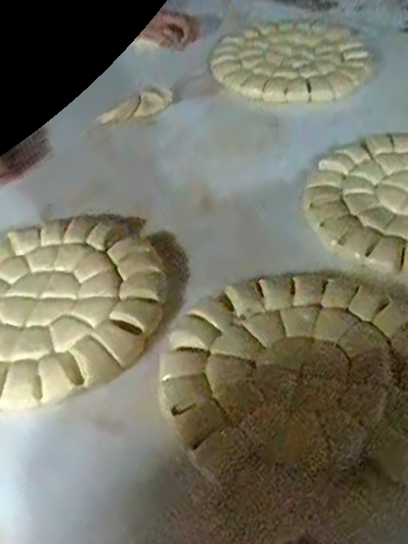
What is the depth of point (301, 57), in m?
0.996
